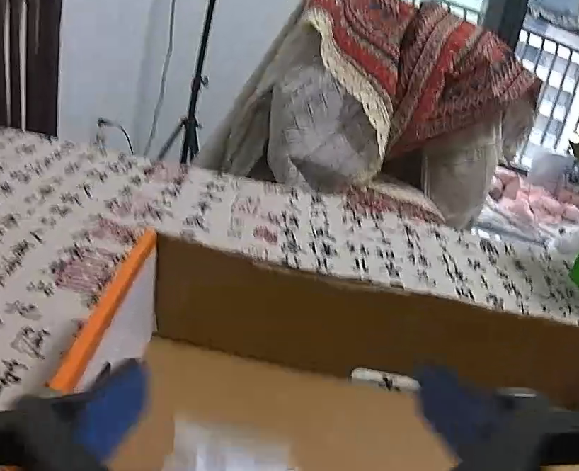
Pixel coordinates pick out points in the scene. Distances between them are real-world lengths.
* **point (226, 298) to point (285, 437) dist:** 8 centimetres
* **distant one of point (548, 164), point (570, 332):** point (548, 164)
* **depth to point (226, 298):** 29 centimetres
* **distance from camera to point (537, 151):** 332 centimetres
